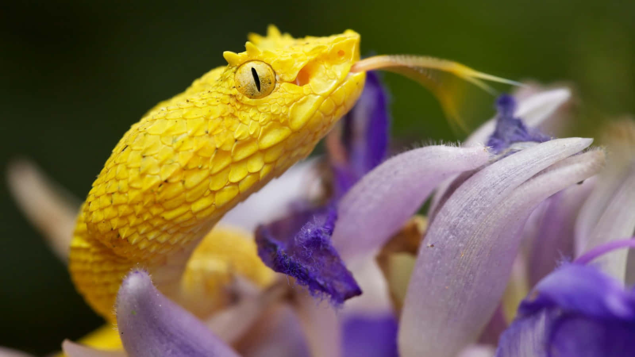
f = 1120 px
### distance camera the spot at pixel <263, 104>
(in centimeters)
10.2 cm.

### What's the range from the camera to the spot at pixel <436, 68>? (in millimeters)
116 mm.

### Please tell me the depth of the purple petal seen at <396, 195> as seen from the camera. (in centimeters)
11.1 cm.

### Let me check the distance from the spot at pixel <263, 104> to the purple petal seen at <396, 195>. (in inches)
0.7 in.

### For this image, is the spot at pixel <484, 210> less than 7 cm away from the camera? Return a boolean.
False

